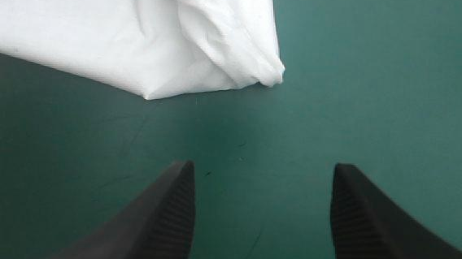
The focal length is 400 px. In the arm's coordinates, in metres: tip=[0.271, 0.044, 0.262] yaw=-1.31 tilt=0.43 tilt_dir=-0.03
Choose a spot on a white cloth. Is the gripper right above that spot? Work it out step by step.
White cloth: pixel (149, 3)
Where the gripper would land: (228, 140)
Offset right in the picture ≈ -0.061 m
Offset up in the picture ≈ 0.101 m
Picture right, in the arm's axes = (cos(yaw), sin(yaw)) = (cos(-1.31), sin(-1.31)) = (0.258, -0.966)
Picture up, in the arm's axes = (-sin(yaw), cos(yaw)) = (0.966, 0.258)
Move = offset right * picture right + offset up * picture up = -0.061 * (0.258, -0.966) + 0.101 * (0.966, 0.258) = (0.082, 0.085) m
New position = tip + move = (0.271, 0.044) + (0.082, 0.085) = (0.353, 0.129) m
Length of the move = sqrt(0.082^2 + 0.085^2) = 0.118 m
Lined up (within 0.02 m)? 0.118 >= 0.02, so no
